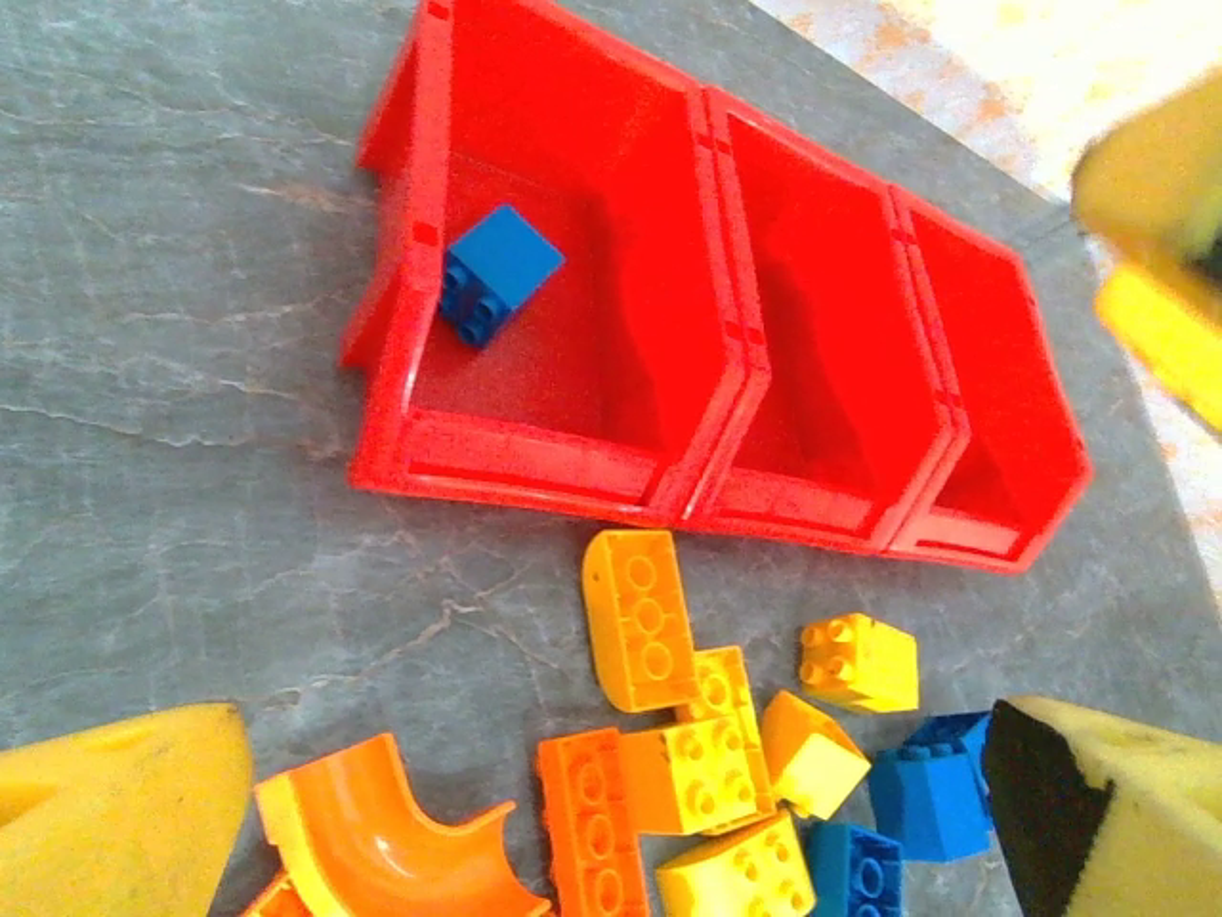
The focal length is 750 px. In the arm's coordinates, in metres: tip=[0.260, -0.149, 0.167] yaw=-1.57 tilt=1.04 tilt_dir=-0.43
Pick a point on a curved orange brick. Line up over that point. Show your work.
Curved orange brick: at (363, 851)
Where the gripper would land: (316, 782)
Offset right in the picture: about 0.016 m
Offset up in the picture: about -0.016 m
Picture right, in the arm's axes = (cos(yaw), sin(yaw)) = (cos(-1.57), sin(-1.57)) = (0.001, -1.000)
Picture up, in the arm's axes = (-sin(yaw), cos(yaw)) = (1.000, 0.001)
Move = offset right * picture right + offset up * picture up = 0.016 * (0.001, -1.000) + (-0.016) * (1.000, 0.001) = (-0.016, -0.016) m
Target = tip + move = (0.260, -0.149) + (-0.016, -0.016) = (0.244, -0.165) m
Distance to move = sqrt((-0.016)^2 + (-0.016)^2) = 0.023 m
Lined up before moving (within 0.02 m)? 0.023 >= 0.02, so no
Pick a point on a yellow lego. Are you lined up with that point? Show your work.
Yellow lego: at (816, 765)
Where the gripper would land: (316, 782)
Offset right in the picture: about 0.185 m
Offset up in the picture: about 0.010 m
Picture right, in the arm's axes = (cos(yaw), sin(yaw)) = (cos(-1.57), sin(-1.57)) = (0.001, -1.000)
Picture up, in the arm's axes = (-sin(yaw), cos(yaw)) = (1.000, 0.001)
Move = offset right * picture right + offset up * picture up = 0.185 * (0.001, -1.000) + 0.010 * (1.000, 0.001) = (0.010, -0.185) m
Target = tip + move = (0.260, -0.149) + (0.010, -0.185) = (0.270, -0.334) m
Distance to move = sqrt(0.010^2 + (-0.185)^2) = 0.185 m
Lined up (within 0.02 m)? 0.185 >= 0.02, so no
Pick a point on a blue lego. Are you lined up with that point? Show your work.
Blue lego: at (499, 266)
Where the gripper would land: (316, 782)
Offset right in the picture: about 0.034 m
Offset up in the picture: about 0.174 m
Picture right, in the arm's axes = (cos(yaw), sin(yaw)) = (cos(-1.57), sin(-1.57)) = (0.001, -1.000)
Picture up, in the arm's axes = (-sin(yaw), cos(yaw)) = (1.000, 0.001)
Move = offset right * picture right + offset up * picture up = 0.034 * (0.001, -1.000) + 0.174 * (1.000, 0.001) = (0.174, -0.034) m
Target = tip + move = (0.260, -0.149) + (0.174, -0.034) = (0.434, -0.183) m
Distance to move = sqrt(0.174^2 + (-0.034)^2) = 0.177 m
Lined up (within 0.02 m)? 0.177 >= 0.02, so no
